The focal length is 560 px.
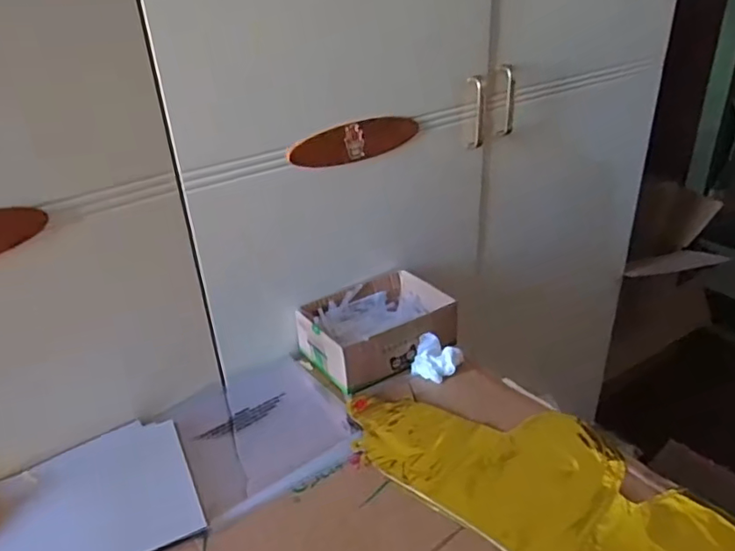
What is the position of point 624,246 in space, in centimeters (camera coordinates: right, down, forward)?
(59.0, -6.7, 129.5)

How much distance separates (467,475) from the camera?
0.581m

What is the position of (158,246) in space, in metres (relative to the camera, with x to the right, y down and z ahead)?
(-0.252, -0.034, 0.670)

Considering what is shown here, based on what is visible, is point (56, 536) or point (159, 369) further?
point (159, 369)

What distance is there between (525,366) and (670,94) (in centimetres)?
140.1

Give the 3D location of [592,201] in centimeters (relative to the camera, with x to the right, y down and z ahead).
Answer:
(52.8, -17.4, 132.3)

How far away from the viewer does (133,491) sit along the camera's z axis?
0.572 metres

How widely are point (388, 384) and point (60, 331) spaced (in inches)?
15.31

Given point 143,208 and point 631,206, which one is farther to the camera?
point 631,206

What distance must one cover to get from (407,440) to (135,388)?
325 mm

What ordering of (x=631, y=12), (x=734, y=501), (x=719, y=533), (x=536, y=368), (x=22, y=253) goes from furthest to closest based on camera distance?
(x=536, y=368) → (x=631, y=12) → (x=734, y=501) → (x=22, y=253) → (x=719, y=533)

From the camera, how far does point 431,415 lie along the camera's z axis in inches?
25.59

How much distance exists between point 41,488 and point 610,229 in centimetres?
120.7

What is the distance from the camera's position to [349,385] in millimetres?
687

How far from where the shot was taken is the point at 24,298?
1.936 feet

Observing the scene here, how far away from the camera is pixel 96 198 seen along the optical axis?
617 millimetres

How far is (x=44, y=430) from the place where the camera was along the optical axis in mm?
615

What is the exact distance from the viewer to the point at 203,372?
713 millimetres

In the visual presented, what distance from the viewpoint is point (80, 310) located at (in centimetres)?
62.1

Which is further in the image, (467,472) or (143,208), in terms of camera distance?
(143,208)

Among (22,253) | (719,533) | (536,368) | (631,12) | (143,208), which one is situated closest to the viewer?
(719,533)

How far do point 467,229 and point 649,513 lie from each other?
1.522 feet

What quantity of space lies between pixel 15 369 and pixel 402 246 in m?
0.502
